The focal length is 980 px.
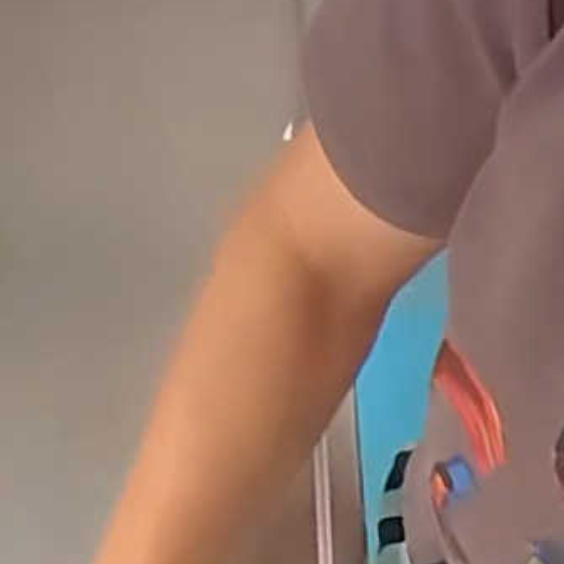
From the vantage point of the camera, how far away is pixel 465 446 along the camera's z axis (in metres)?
0.252

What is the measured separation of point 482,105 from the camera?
0.863ft

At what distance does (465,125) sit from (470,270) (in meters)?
0.049

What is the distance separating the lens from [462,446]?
0.254 m

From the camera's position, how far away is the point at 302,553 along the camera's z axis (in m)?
0.718

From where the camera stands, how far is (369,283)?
407 millimetres

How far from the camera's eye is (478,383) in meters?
0.243

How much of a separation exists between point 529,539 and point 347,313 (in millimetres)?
178

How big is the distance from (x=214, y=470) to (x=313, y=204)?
4.43 inches

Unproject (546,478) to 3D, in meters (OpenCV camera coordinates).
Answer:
(0.062, 0.046, 0.232)

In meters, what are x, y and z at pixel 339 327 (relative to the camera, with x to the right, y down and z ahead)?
(0.024, 0.019, 0.407)

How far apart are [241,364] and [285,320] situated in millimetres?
25

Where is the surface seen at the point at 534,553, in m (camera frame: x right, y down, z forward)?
(0.061, 0.065, 0.239)

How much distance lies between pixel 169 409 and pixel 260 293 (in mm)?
58

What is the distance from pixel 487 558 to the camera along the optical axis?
0.824ft

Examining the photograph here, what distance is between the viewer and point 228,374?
38.9cm

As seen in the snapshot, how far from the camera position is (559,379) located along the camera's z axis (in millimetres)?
224
